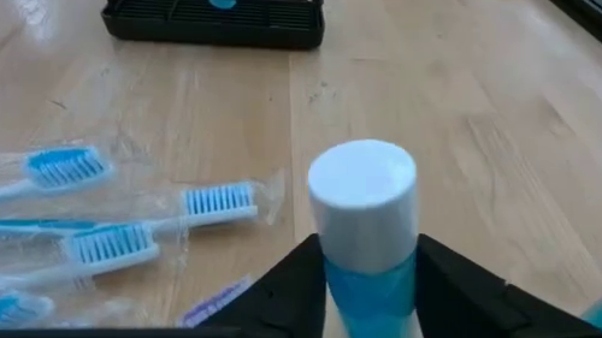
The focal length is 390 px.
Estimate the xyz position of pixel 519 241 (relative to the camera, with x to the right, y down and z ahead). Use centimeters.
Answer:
(10.8, 3.6, 18.2)

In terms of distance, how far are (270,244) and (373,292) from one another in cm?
8.9

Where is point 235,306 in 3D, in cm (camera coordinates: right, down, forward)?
(-1.1, 2.3, 6.5)

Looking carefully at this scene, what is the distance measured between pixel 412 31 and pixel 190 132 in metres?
0.238

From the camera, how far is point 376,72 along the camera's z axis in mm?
295

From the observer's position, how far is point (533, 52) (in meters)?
0.350

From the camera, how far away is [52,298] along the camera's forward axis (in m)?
0.141

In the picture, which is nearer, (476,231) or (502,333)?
(502,333)

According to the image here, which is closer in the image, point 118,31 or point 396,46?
point 118,31

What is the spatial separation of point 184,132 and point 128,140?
0.030m

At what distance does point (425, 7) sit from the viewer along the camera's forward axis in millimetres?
409

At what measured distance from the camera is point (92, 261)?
0.148 m

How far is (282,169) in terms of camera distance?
209mm

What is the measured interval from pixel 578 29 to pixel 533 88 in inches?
7.20

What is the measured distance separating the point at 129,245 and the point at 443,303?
0.120 m

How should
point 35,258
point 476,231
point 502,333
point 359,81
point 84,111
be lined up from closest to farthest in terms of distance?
point 502,333 → point 35,258 → point 476,231 → point 84,111 → point 359,81

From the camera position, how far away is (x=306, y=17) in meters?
0.310

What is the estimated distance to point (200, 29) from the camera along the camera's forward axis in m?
0.296

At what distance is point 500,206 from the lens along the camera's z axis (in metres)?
0.199

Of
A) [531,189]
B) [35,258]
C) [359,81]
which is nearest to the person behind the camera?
[35,258]

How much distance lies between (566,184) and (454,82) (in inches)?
4.55

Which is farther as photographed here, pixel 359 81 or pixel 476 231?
pixel 359 81

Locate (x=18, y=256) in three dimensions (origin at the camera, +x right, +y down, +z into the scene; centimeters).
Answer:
(-10.6, 3.3, 15.2)
